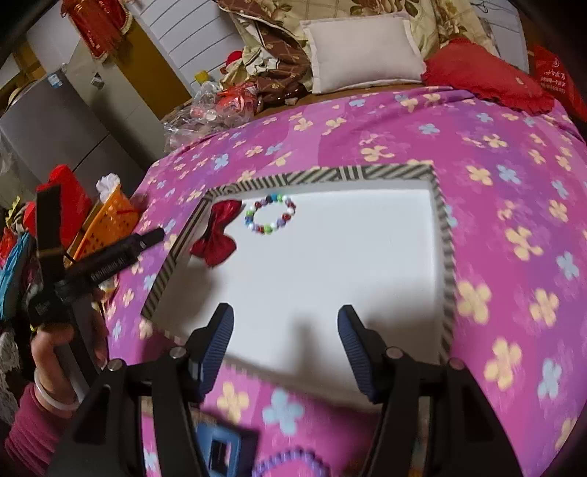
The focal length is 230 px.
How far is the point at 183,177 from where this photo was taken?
554mm

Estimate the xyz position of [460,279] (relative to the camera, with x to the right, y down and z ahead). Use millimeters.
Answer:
(156, 25, 151)

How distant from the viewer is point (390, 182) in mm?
225

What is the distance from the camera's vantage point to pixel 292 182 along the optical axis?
281mm

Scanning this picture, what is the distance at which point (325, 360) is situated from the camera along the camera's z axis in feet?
0.553

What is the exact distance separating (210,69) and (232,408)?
4.158 ft

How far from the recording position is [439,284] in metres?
0.148

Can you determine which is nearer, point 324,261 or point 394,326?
point 394,326

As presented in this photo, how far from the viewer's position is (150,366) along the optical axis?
68mm

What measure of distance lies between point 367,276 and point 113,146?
5.019ft

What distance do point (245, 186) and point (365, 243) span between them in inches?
7.51

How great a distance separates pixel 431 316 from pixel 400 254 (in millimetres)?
67

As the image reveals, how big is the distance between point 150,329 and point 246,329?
0.178 metres

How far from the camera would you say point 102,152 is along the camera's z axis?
0.915m

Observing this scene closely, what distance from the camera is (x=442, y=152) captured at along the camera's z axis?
23.4cm

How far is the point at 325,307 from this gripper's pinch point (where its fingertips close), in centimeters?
7.7

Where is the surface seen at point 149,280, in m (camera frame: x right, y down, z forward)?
(-0.240, 0.052, 0.348)

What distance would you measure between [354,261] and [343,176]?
4.08 inches

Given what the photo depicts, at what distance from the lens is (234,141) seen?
0.542 m

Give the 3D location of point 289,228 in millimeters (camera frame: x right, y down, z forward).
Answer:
(7, -27, 266)

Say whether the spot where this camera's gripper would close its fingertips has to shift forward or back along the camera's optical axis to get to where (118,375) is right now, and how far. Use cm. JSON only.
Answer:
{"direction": "back", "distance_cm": 7.4}

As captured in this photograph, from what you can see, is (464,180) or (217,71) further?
(217,71)

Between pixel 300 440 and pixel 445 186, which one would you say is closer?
pixel 300 440

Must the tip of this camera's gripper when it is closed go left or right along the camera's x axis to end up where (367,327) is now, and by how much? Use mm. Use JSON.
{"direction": "right", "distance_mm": 68}

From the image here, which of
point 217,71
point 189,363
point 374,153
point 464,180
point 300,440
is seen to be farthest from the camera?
point 217,71

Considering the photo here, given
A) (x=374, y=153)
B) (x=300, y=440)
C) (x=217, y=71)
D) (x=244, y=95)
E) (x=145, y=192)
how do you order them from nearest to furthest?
1. (x=300, y=440)
2. (x=374, y=153)
3. (x=145, y=192)
4. (x=244, y=95)
5. (x=217, y=71)

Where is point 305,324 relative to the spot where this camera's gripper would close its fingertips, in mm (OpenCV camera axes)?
(19, 29, 65)
